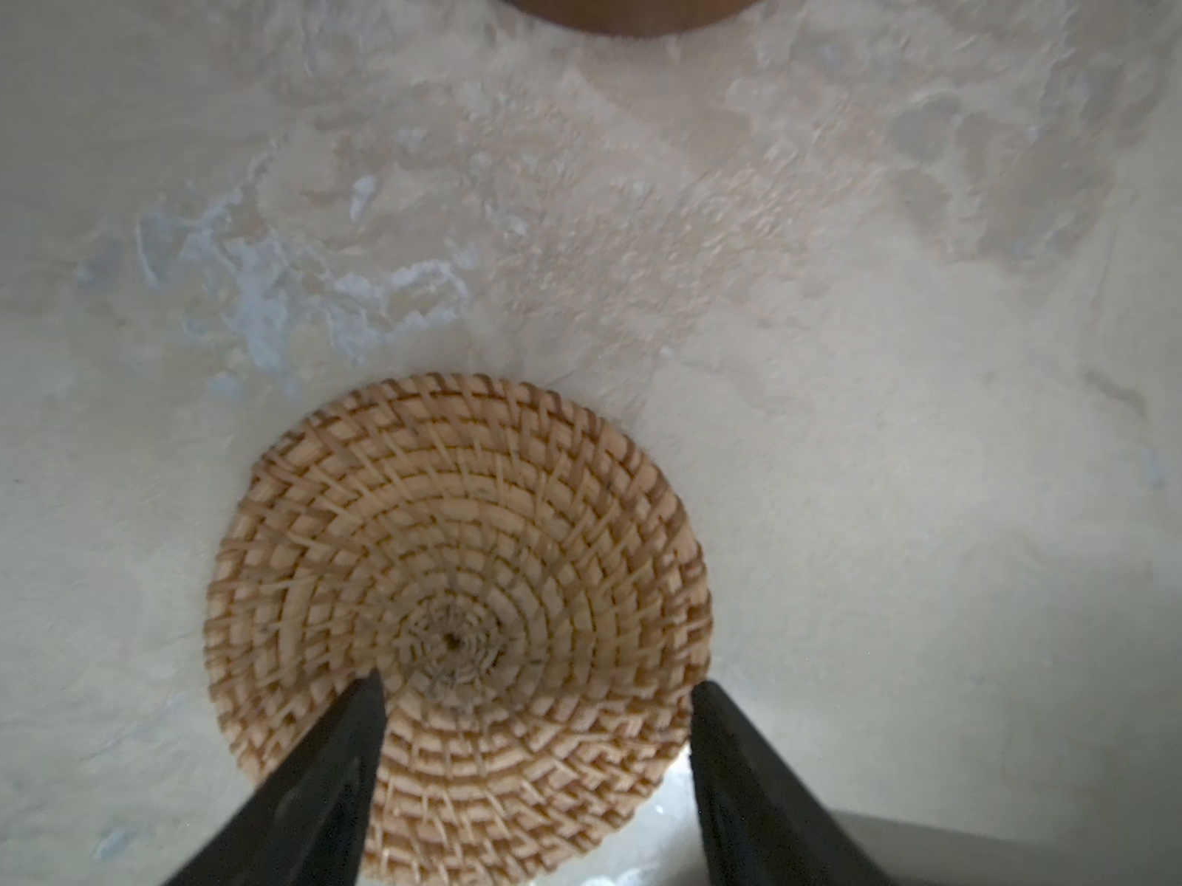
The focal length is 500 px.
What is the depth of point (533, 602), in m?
0.11
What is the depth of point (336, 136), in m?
0.10
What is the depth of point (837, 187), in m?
0.10
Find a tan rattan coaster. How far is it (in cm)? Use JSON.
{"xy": [459, 574], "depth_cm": 10.6}
